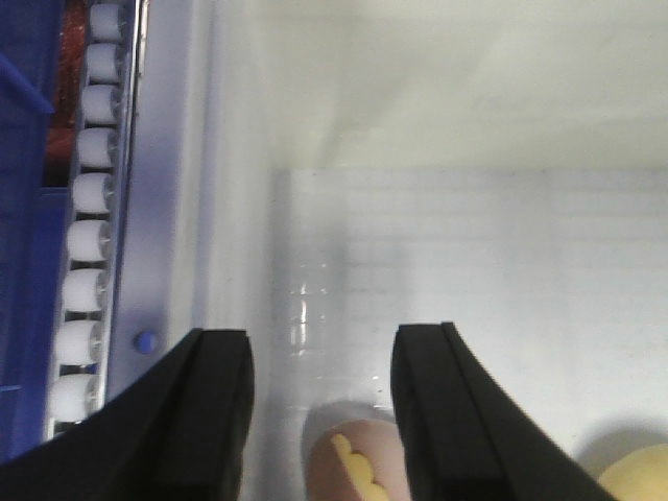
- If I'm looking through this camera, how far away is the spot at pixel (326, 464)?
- 29.0cm
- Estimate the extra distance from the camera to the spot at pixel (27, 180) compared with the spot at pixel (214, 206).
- 21.8cm
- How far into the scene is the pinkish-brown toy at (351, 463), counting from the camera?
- 28.4cm
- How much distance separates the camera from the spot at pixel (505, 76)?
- 25.3cm
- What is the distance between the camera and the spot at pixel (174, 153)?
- 14.8cm
